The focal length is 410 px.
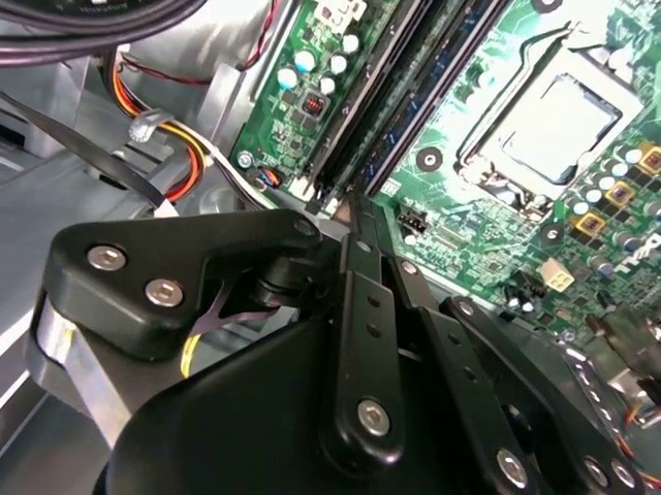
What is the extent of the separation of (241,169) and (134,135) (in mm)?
51

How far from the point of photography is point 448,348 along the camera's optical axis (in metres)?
0.091

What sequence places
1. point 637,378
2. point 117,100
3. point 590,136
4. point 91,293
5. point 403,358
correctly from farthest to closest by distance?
1. point 637,378
2. point 590,136
3. point 117,100
4. point 403,358
5. point 91,293

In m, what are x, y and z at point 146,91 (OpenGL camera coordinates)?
(-0.087, 0.072, -0.192)

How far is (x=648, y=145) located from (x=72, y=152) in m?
0.224

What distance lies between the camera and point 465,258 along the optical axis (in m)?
0.213

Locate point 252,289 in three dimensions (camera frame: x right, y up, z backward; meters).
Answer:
(-0.021, -0.012, -0.113)

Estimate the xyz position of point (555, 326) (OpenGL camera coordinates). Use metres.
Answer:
(0.130, -0.047, -0.233)

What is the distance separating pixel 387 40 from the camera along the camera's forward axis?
0.152m

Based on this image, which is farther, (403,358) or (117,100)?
(117,100)

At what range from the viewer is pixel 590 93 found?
0.165m

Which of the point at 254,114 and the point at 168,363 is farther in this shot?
the point at 254,114

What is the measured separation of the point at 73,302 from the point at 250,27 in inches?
5.84

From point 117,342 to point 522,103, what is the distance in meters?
0.171

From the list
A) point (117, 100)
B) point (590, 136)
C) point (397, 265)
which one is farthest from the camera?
point (590, 136)

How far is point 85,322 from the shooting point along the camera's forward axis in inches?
2.81

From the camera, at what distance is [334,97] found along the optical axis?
0.169 metres

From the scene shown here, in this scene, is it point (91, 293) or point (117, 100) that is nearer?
point (91, 293)

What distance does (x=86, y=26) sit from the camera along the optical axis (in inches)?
4.33

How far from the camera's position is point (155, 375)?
0.234 feet

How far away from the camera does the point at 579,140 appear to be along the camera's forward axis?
0.174 meters

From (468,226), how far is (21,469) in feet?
0.693
